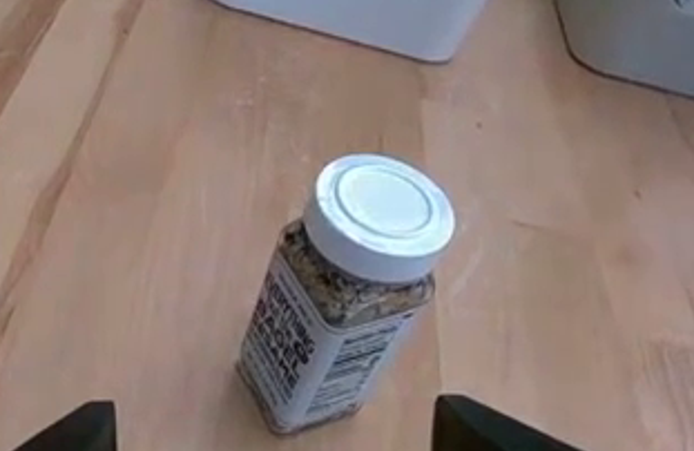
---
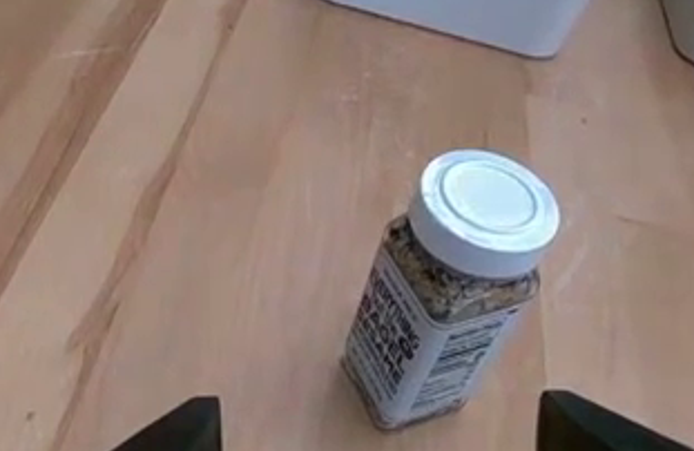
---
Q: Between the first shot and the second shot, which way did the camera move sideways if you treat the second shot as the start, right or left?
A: right
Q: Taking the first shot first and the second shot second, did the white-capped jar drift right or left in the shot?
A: right
